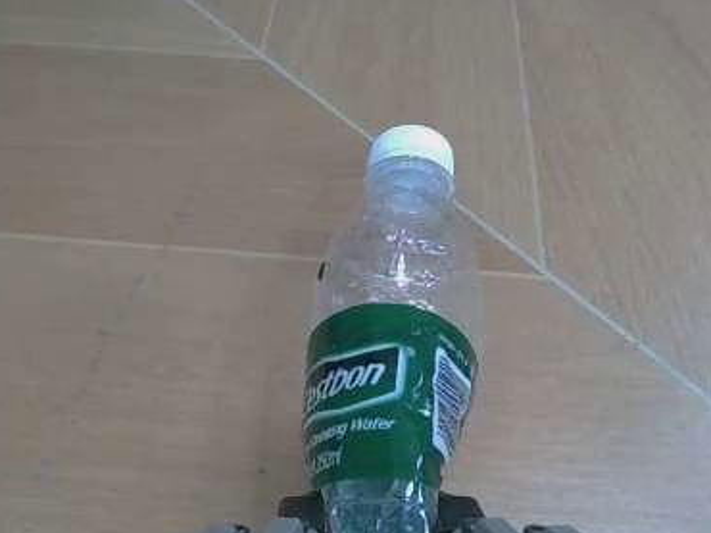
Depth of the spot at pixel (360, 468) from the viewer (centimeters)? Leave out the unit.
17.7
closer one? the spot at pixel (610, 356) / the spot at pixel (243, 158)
spot at pixel (610, 356)
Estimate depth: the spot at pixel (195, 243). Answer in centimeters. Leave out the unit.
32.4
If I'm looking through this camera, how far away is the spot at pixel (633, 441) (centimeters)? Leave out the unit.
27.3
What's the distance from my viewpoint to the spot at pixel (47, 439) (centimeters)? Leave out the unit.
25.9
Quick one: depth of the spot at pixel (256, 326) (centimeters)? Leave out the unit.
29.6
